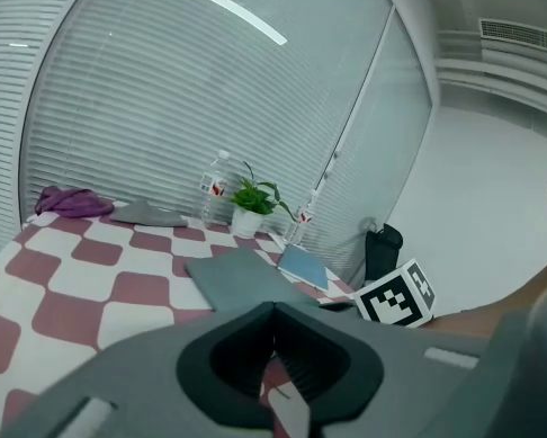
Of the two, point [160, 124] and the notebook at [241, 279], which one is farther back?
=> Point [160, 124] lies farther out.
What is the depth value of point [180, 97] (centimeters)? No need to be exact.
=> It's 38 centimeters away.
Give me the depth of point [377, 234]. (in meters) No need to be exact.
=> Looks like 1.28 meters.
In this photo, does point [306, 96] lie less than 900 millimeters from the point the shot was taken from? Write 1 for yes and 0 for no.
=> 1
